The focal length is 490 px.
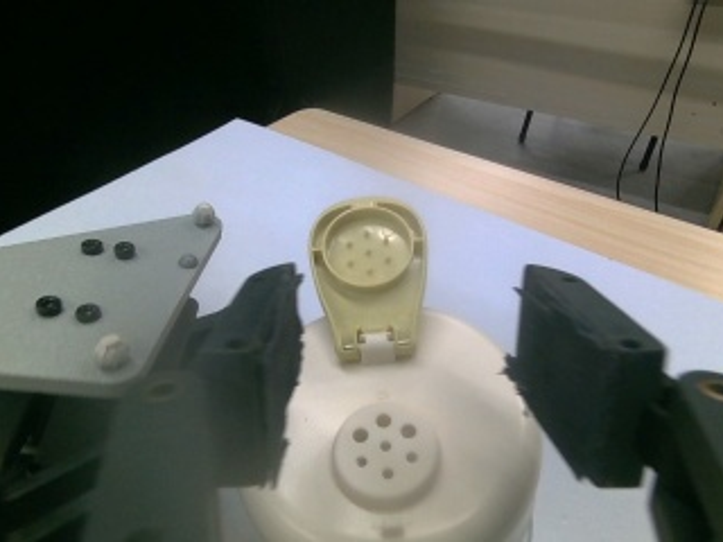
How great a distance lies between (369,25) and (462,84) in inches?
16.62

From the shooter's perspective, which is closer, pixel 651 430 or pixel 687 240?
pixel 651 430

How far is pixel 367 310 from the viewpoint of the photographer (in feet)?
0.460

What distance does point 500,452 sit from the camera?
0.334 ft

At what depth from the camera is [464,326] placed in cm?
14.2

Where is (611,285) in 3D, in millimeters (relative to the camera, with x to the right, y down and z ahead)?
(155, 9, 303)

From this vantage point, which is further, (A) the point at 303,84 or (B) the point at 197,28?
(A) the point at 303,84

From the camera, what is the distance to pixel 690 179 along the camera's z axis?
1.482 metres

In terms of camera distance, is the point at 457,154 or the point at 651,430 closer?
the point at 651,430

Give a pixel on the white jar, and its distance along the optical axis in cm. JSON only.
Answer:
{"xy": [385, 450], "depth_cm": 11.3}

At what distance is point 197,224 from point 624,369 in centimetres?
10.1

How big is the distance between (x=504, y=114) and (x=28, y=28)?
1601 mm

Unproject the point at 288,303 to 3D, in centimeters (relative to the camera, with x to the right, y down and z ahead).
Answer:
(-1.3, 0.6, 8.8)

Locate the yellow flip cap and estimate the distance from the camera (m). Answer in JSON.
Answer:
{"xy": [367, 276], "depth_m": 0.138}

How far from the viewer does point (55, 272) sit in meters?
0.102

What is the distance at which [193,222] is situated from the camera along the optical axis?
0.418 feet

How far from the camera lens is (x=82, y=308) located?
94 mm

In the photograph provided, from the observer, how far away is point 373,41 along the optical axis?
3.970 feet

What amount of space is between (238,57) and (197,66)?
91mm
